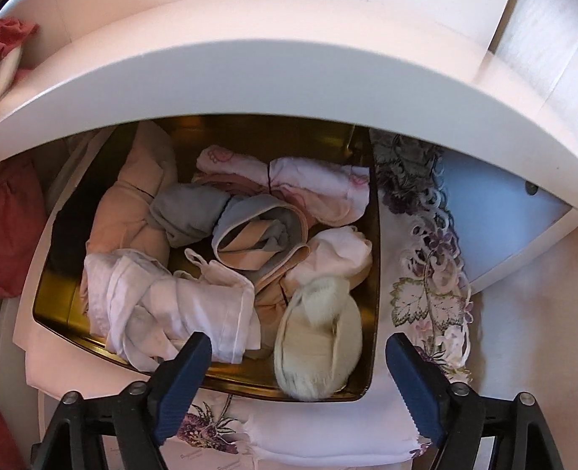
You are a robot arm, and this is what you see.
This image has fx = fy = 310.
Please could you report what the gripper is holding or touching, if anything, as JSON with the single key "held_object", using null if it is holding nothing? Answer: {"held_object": null}
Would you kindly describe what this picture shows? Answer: A robot gripper is positioned over an open drawer containing a dark box of crumpled, soft-coloured garments, with lacy fabric beside it.
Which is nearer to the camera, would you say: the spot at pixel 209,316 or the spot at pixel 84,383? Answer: the spot at pixel 209,316
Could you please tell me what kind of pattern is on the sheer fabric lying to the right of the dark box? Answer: Floral, lace-like embroidery
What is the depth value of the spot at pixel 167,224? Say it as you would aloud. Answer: twenty-three centimetres
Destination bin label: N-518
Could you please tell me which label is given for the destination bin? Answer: The destination bin is labelled N-518.
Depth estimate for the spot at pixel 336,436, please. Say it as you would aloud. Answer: twenty-one centimetres
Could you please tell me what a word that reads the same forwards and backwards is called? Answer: It is called a palindrome.
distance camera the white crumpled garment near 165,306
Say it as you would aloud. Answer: nineteen centimetres
